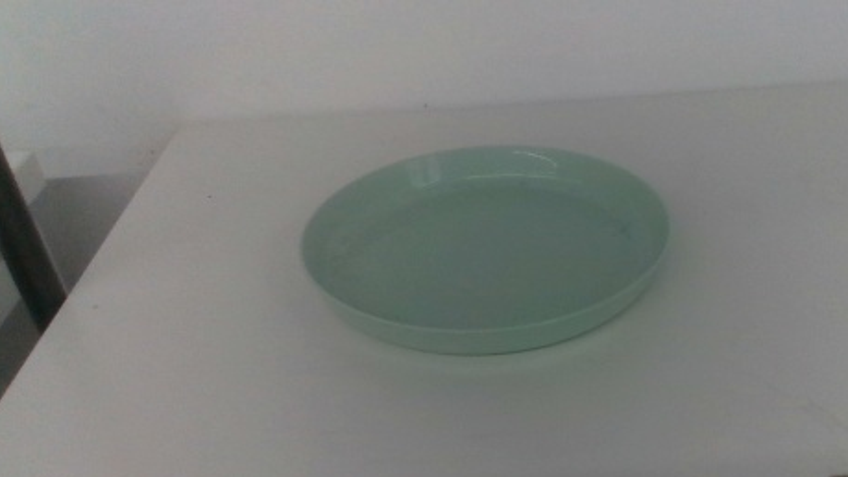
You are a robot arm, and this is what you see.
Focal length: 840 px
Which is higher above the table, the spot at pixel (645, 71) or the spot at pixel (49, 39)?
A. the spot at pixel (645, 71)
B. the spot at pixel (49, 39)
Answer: B. the spot at pixel (49, 39)
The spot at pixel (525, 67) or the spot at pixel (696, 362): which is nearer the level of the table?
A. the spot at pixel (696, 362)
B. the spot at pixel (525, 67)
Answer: A. the spot at pixel (696, 362)
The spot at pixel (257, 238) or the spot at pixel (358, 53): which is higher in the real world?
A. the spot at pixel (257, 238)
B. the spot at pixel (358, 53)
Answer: B. the spot at pixel (358, 53)
